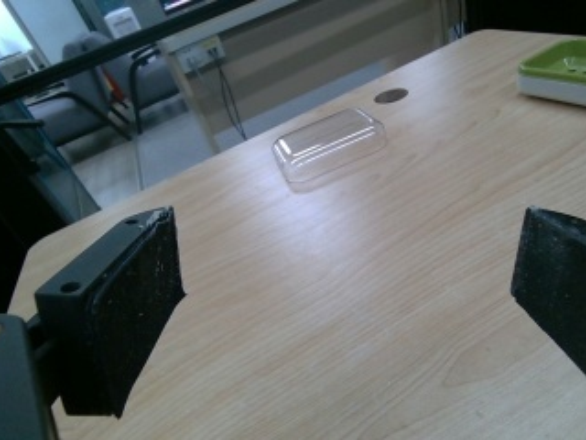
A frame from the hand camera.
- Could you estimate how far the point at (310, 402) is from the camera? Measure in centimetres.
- 24.9cm.
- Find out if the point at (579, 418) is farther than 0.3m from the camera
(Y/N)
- N.
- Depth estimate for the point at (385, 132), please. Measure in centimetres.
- 48.0cm.
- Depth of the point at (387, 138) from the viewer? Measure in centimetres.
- 48.5cm.
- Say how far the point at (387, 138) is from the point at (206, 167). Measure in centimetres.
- 27.0cm.
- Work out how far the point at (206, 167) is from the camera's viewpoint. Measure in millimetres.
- 597mm.
